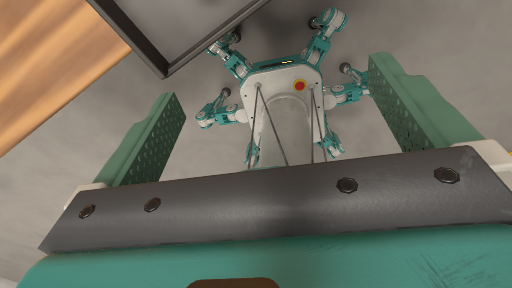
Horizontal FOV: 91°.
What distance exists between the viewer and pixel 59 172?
172.0 cm

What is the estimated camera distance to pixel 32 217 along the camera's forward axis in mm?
2136

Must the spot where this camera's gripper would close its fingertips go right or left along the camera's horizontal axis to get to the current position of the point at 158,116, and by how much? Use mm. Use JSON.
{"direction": "left", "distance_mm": 58}

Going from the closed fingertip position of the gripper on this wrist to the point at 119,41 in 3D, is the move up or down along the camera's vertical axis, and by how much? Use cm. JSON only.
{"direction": "up", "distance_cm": 10.2}

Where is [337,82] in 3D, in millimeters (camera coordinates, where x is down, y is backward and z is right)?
(-286, -1176, 378)

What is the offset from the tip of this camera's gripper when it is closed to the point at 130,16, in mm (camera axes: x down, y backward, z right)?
(-74, -62, -112)

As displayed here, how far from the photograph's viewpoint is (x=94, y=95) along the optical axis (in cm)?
129.4

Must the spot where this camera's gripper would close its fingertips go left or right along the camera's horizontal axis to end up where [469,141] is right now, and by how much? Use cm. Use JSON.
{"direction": "right", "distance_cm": 5.6}

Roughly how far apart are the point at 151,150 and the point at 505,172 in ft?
0.421

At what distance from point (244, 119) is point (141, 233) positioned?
0.969 m

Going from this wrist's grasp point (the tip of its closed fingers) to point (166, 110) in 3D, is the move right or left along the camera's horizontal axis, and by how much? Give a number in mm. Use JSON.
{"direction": "left", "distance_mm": 57}

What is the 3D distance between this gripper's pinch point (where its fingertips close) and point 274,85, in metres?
0.767

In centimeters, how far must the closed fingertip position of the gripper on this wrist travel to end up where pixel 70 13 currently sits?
31.4

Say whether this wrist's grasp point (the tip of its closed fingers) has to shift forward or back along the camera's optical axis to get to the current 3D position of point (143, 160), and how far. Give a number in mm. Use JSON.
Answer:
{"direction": "back", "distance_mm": 34}

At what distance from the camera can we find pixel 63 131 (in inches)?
57.84

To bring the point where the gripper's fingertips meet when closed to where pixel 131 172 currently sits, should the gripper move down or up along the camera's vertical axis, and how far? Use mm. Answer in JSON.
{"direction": "down", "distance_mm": 44}

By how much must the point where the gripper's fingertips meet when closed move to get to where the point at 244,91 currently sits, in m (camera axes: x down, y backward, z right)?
(-0.158, -0.766, -0.048)

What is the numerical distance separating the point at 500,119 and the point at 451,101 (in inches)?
11.81

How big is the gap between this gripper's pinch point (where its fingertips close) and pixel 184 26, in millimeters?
121

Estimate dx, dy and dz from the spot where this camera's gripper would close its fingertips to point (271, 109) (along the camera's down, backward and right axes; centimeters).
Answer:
(-8.5, -71.4, 4.6)
